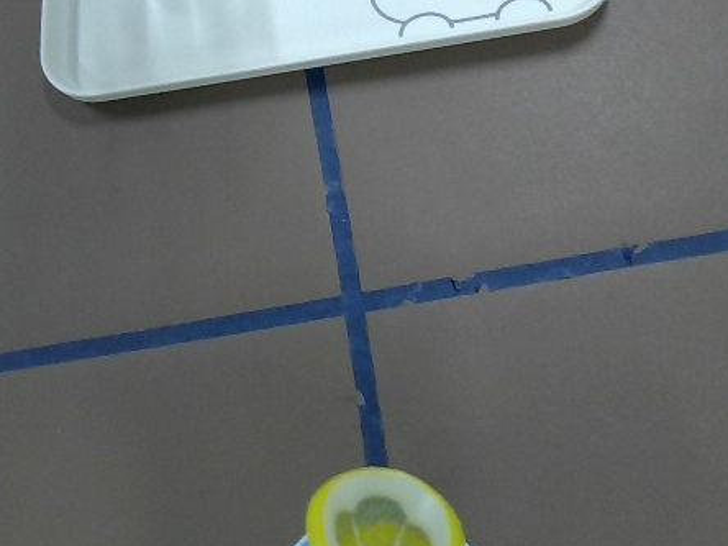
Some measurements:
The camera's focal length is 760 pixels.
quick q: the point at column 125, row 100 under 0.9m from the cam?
yes
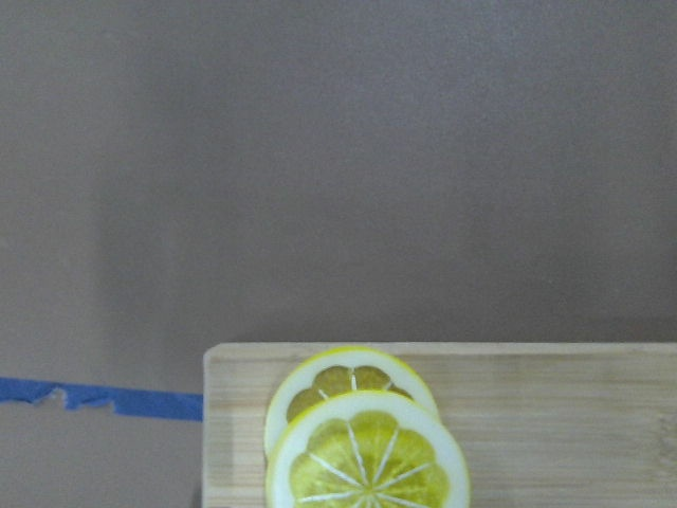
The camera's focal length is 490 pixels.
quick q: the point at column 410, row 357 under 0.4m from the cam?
yes
